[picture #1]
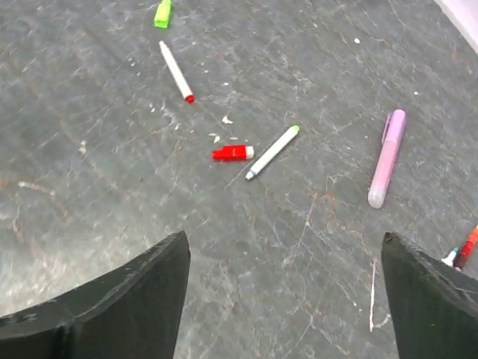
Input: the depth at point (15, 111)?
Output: Approx. 43.7 cm.
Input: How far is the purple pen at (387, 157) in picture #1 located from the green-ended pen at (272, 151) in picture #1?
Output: Approx. 12.1 cm.
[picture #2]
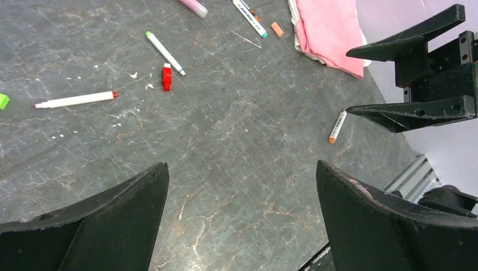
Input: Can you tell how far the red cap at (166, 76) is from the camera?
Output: Approx. 35.9 cm.
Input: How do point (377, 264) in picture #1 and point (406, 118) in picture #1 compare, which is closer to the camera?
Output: Point (377, 264) in picture #1.
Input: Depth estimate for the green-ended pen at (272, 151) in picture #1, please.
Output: Approx. 43.4 cm.
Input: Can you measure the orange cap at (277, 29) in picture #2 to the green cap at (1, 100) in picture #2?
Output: Approx. 45.9 cm.
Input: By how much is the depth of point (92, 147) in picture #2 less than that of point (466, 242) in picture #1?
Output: 11.5 cm.
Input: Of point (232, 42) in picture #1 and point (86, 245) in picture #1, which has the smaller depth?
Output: Point (86, 245) in picture #1.
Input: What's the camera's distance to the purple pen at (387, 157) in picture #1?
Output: Approx. 42.9 cm.
